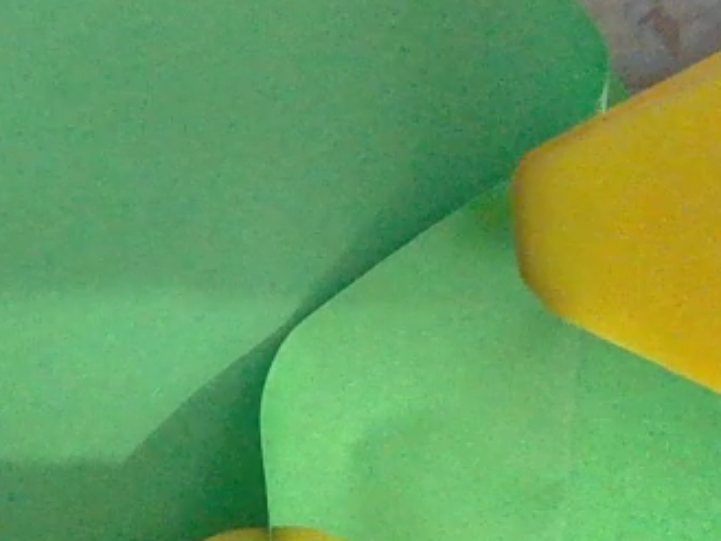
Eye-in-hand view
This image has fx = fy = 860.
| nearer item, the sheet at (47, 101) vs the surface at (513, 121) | the sheet at (47, 101) |
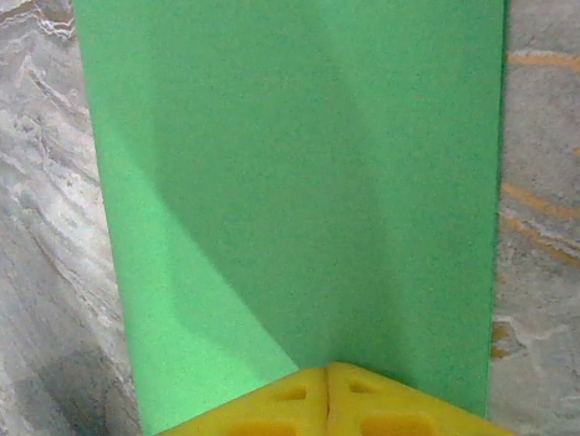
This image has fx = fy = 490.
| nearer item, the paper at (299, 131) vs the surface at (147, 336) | the paper at (299, 131) |
